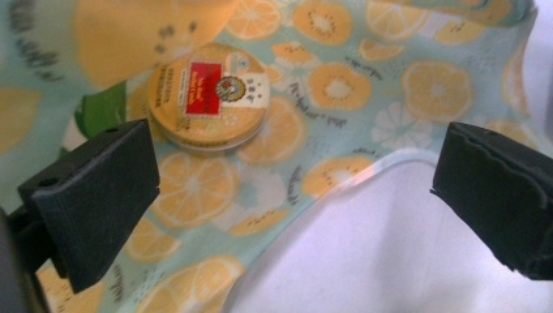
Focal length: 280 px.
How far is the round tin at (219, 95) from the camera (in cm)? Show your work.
Real size: about 7.3 cm
Edges: (158, 125), (265, 74)
Apparent size = sqrt((265 - 158)^2 + (125 - 74)^2) = 119 px
Depth = focal length * real size / apparent size = 280 * 7.3 / 119 = 17.2 cm
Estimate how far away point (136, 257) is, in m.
0.142
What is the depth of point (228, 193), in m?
0.162
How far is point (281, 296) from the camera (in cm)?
14.5
